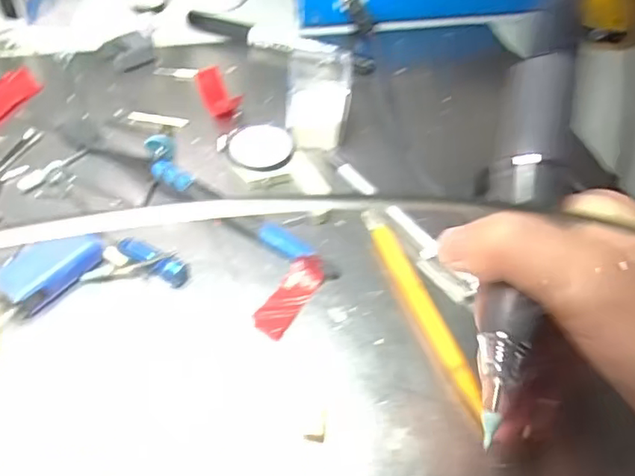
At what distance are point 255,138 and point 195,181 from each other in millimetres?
47

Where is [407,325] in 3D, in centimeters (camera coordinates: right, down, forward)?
(4.2, 4.1, 26.7)

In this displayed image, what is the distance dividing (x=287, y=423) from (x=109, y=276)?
0.365 ft

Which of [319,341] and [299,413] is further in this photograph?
[319,341]

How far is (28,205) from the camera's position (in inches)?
11.88

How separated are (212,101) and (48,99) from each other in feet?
0.334

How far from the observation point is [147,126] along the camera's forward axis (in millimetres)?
348

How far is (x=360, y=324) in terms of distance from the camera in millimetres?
268

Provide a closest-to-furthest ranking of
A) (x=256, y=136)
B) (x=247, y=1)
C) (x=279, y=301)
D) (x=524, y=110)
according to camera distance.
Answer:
(x=524, y=110)
(x=279, y=301)
(x=256, y=136)
(x=247, y=1)

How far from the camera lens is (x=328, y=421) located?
0.774 feet

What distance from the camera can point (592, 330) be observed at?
17.3cm

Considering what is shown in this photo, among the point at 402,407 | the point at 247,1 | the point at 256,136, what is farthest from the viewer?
the point at 247,1

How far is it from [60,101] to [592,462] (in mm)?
356

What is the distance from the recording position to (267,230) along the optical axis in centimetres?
29.6

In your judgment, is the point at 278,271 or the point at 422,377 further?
the point at 278,271

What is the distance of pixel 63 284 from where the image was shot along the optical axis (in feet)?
0.861

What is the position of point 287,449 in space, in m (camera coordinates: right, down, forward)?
(-0.012, 0.084, 0.227)

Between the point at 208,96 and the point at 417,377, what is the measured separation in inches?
8.92

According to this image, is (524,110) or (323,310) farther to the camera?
(323,310)

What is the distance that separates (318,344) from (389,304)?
41 millimetres

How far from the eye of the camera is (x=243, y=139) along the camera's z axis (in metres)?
0.331

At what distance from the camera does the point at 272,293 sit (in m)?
0.274

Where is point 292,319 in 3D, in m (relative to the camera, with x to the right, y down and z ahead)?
(-0.012, 0.038, 0.266)
